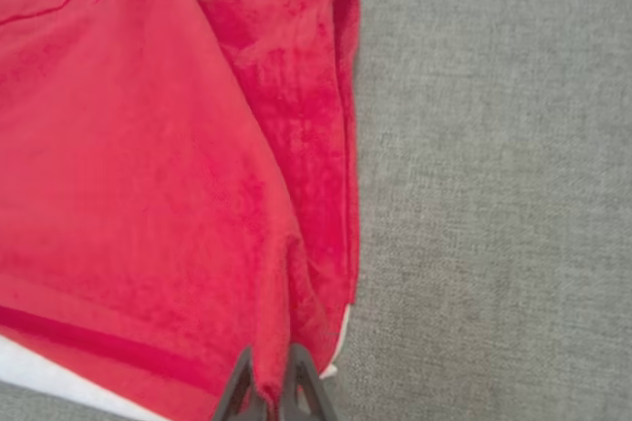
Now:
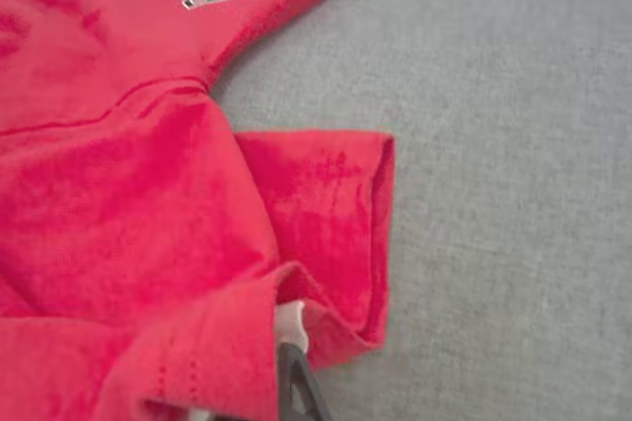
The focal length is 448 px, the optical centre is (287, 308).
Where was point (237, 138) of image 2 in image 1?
[199, 0]
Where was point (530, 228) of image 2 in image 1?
[504, 54]
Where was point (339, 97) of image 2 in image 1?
out of view
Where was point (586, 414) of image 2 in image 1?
[572, 221]
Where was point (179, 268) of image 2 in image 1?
[148, 132]
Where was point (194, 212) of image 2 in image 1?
[160, 76]
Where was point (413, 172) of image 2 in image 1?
[382, 17]
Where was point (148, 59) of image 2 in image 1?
out of view
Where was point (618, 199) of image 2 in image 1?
[594, 17]
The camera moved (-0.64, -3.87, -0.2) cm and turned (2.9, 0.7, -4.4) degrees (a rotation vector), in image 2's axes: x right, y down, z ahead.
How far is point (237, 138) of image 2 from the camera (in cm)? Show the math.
In image 1: (199, 0)
Lens distortion: small
Without the rotation = (199, 0) rotated by (-2.9, -0.7, 4.4) degrees = (219, 26)
Shift in y = 26 - 138 = -112 px
Pixels from centre = 26 - 308 = -282 px
Depth = (focal length × move down - pixels from centre × move ahead) / shift = (448 × (-3.87) - (-282) × (-0.2)) / (-112) = (-1733.76 - 56.4) / (-112) = -1790.16 / (-112) = 16.0 cm
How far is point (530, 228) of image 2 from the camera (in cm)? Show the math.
In image 1: (504, 54)
Lens distortion: small
Without the rotation = (504, 54) rotated by (-2.9, -0.7, 4.4) degrees = (509, 101)
Shift in y = 101 - 228 = -127 px
Pixels from centre = 101 - 308 = -207 px
Depth = (focal length × move down - pixels from centre × move ahead) / shift = (448 × (-3.87) - (-207) × (-0.2)) / (-127) = (-1733.76 - 41.4) / (-127) = -1775.16 / (-127) = 14.0 cm
